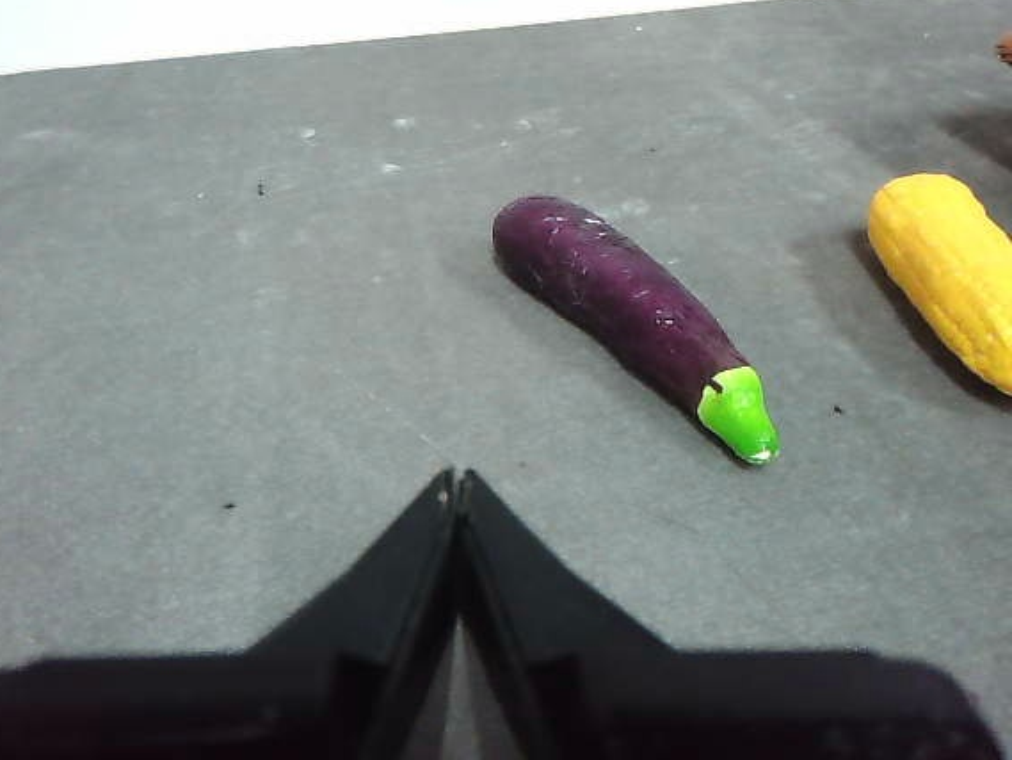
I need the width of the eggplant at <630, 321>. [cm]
approx. 3.9 cm
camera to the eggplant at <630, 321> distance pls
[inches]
approx. 12.1 in
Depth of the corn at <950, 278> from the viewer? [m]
approx. 0.308 m
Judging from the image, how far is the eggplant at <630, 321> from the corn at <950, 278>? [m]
approx. 0.122 m
